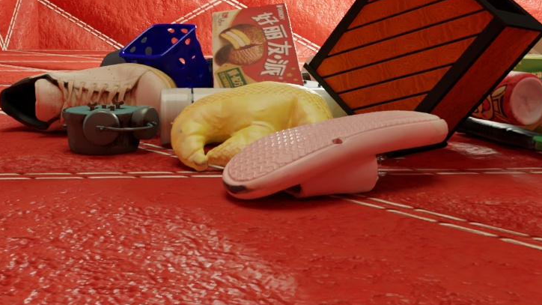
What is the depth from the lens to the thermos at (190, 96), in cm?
80.0
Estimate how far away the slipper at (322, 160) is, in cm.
59.8
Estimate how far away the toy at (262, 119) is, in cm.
70.2
